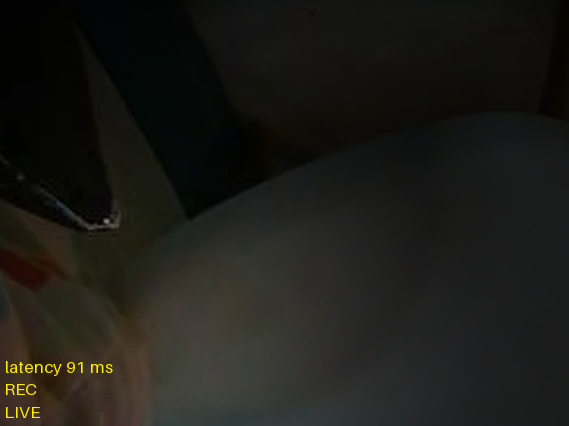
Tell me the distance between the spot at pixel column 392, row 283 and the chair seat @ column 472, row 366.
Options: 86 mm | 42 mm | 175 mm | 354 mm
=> 86 mm
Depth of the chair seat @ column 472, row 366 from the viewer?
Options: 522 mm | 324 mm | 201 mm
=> 522 mm
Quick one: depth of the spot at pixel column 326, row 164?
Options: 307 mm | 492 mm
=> 492 mm
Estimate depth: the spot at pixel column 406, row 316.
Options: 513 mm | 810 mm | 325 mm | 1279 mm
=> 513 mm
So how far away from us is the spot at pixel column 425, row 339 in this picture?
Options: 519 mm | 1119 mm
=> 519 mm
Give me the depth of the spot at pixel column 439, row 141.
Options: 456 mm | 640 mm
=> 456 mm
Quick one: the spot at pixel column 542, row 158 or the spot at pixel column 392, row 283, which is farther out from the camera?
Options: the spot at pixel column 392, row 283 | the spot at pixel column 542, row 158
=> the spot at pixel column 392, row 283
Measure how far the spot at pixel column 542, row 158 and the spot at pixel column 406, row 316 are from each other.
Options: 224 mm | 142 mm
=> 142 mm
